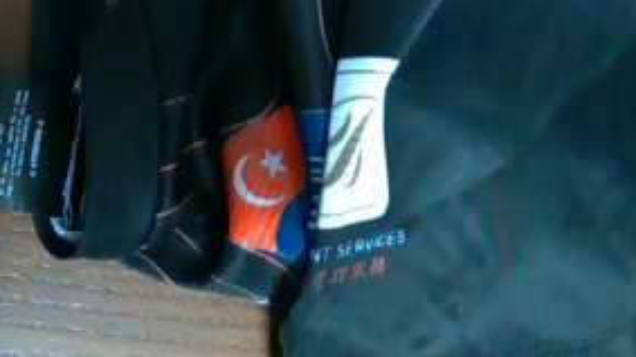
**Question:** Where along the depth axis is the spot at pixel (531, 207), counting from the camera? Tell me briefly.
**Answer:** 198 mm.

**Question:** Where along the depth axis is the spot at pixel (376, 3), counting from the camera? Tell me briefly.
**Answer:** 169 mm.

**Question:** Where along the depth axis is the spot at pixel (535, 248), counting from the camera? Tell me briefly.
**Answer:** 199 mm.

